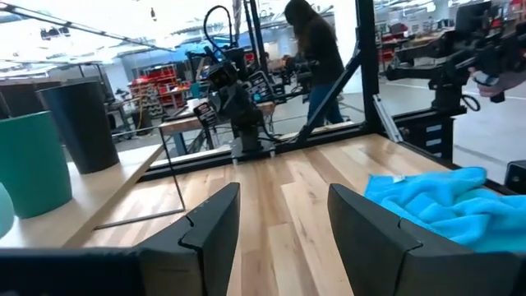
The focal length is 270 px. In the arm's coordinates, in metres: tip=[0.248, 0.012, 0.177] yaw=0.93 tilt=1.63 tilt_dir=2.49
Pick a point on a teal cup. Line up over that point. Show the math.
Teal cup: pixel (34, 165)
Spot straight below the gripper: below the image
Gap right in the image ≈ -0.249 m
Gap up in the image ≈ 0.152 m
Image right, in the arm's axes = (cos(yaw), sin(yaw)) = (cos(0.93), sin(0.93)) = (0.598, 0.802)
Image up, in the arm's axes = (-sin(yaw), cos(yaw)) = (-0.802, 0.598)
Move = gap right · image right + gap up · image up = -0.249 · (0.598, 0.802) + 0.152 · (-0.802, 0.598) = (-0.271, -0.109) m
Goal = tip + move = (0.248, 0.012) + (-0.271, -0.109) = (-0.023, -0.097) m
Length of the move = √((-0.271)² + (-0.109)²) = 0.292 m
Already lined up (within 0.02 m)? 0.292 ≥ 0.02, so no
